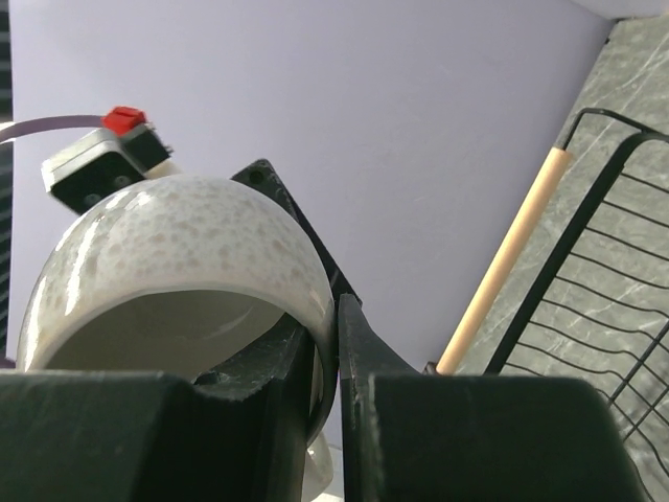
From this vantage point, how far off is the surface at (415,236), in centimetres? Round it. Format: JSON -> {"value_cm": 79}
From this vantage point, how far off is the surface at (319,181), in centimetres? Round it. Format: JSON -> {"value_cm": 73}
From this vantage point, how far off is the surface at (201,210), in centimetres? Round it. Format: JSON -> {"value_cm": 11}
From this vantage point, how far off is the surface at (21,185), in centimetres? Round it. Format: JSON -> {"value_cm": 71}
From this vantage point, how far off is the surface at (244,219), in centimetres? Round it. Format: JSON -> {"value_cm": 11}
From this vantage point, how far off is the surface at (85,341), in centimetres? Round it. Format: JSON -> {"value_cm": 12}
